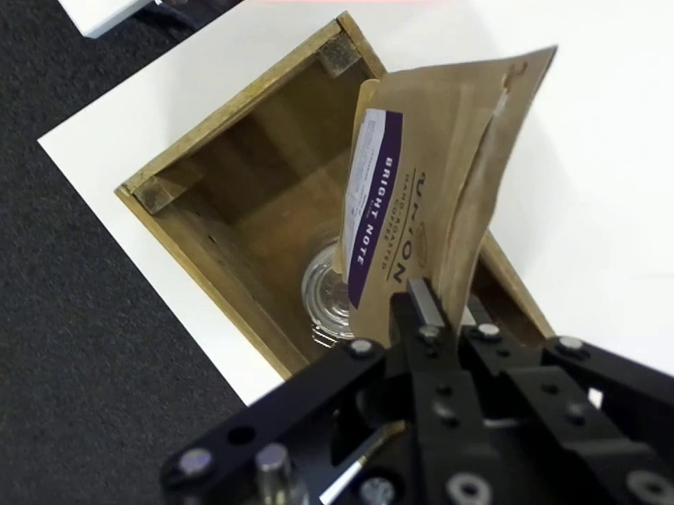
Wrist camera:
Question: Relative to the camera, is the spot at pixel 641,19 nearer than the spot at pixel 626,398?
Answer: No

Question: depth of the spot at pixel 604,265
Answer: Approx. 556 mm

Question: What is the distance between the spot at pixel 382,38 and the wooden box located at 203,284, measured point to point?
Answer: Approx. 292 mm

